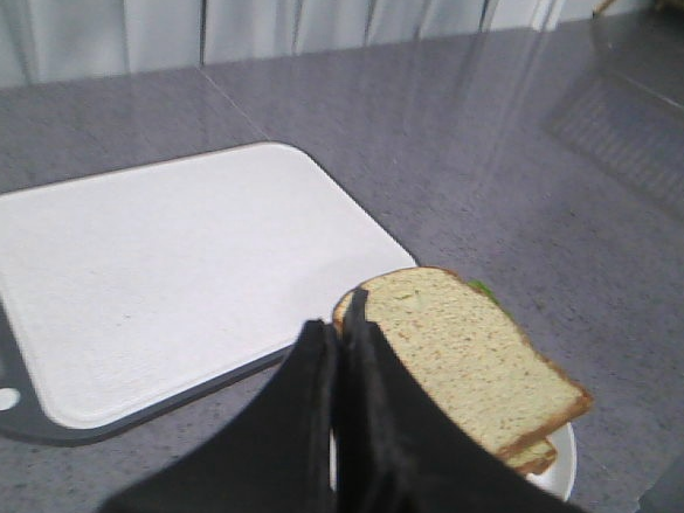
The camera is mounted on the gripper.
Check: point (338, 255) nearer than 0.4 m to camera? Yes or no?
no

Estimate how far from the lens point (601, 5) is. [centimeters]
around 119.6 cm

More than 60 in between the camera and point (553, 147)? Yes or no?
no

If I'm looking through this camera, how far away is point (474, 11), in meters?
around 0.968 m

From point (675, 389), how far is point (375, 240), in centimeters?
around 26.5 cm

